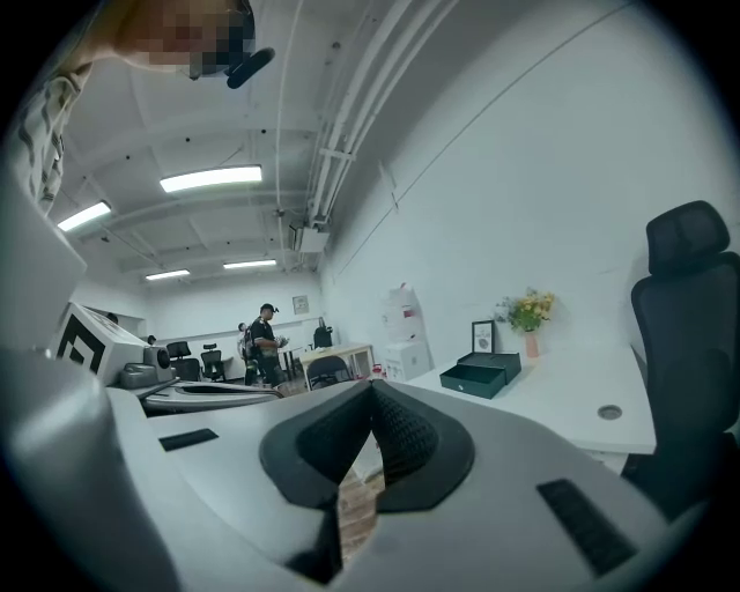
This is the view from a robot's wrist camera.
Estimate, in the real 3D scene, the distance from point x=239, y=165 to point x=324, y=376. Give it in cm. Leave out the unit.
241.1
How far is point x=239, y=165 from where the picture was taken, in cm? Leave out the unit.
134.8
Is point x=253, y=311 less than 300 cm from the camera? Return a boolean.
false
